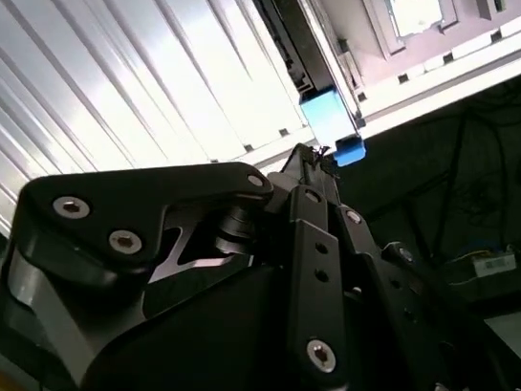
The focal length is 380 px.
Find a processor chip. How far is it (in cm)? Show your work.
Pixel: (415, 10)
Edges: (391, 15), (439, 1)
Apparent size = √((439 - 391)² + (15 - 1)²) = 50 px
Real size ≈ 3.6 cm
Distance from the camera = focal length · real size / apparent size = 380 · 3.6 / 50 = 27.4 cm
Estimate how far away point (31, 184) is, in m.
0.072
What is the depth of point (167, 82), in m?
0.349
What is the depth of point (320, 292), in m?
0.080
